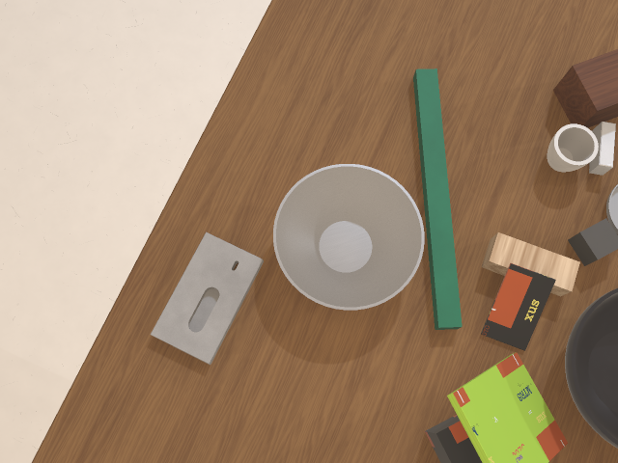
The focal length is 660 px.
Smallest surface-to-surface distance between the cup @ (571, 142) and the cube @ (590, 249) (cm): 5.8
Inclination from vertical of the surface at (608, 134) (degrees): 90
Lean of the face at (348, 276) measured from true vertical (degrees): 47
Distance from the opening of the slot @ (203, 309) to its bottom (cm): 0.9
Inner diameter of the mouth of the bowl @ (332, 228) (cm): 14.2
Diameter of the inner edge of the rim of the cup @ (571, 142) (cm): 3.8
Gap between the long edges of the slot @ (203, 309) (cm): 1.6
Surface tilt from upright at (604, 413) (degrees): 56
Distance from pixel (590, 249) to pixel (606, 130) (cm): 13.6
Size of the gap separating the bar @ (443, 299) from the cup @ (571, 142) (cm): 10.9
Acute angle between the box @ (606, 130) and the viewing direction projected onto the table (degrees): 8
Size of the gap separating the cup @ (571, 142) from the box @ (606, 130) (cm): 0.9
